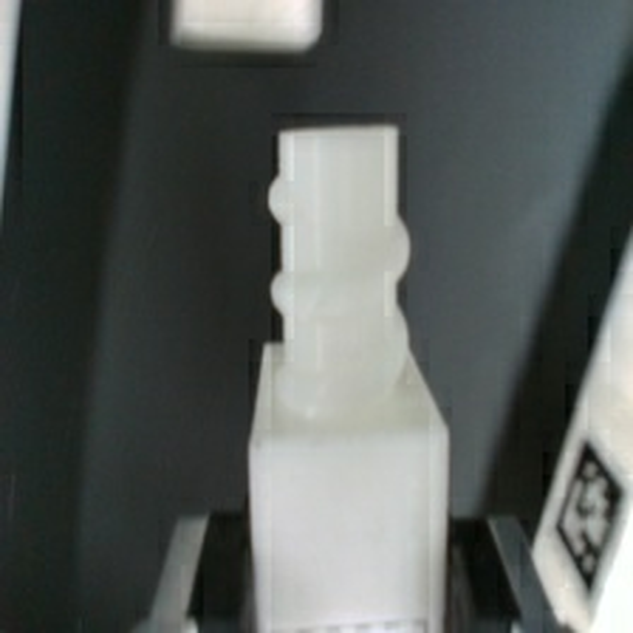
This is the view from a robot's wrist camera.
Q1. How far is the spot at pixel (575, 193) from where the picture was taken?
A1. 13.6 cm

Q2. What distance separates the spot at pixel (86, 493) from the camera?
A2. 14.9 cm

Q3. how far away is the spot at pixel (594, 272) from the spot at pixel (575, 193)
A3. 1.6 cm

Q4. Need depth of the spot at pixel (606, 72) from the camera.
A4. 13.1 cm

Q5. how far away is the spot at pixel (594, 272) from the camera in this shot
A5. 14.0 cm

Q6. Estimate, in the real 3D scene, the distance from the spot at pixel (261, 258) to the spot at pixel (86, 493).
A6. 7.5 cm

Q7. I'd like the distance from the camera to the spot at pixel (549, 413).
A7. 14.8 cm

